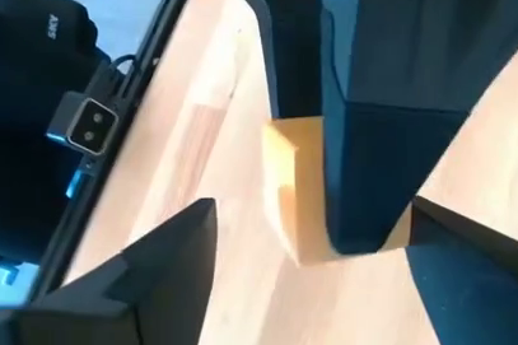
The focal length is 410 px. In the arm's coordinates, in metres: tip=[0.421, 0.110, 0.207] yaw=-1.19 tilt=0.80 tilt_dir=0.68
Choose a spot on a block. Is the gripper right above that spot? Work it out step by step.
Block: pixel (294, 182)
Where the gripper would land: (310, 222)
Gap right in the image ≈ 0.001 m
Gap up in the image ≈ 0.004 m
Image right, in the arm's axes = (cos(yaw), sin(yaw)) = (cos(-1.19), sin(-1.19)) = (0.372, -0.928)
Image up, in the arm's axes = (-sin(yaw), cos(yaw)) = (0.928, 0.372)
Move = gap right × image right + gap up × image up = 0.001 × (0.372, -0.928) + 0.004 × (0.928, 0.372) = (0.004, 0.001) m
New position = tip + move = (0.421, 0.110) + (0.004, 0.001) = (0.425, 0.111) m
Length of the move = √(0.004² + 0.001²) = 0.004 m
Lined up (within 0.02 m)? 0.004 < 0.02, so yes
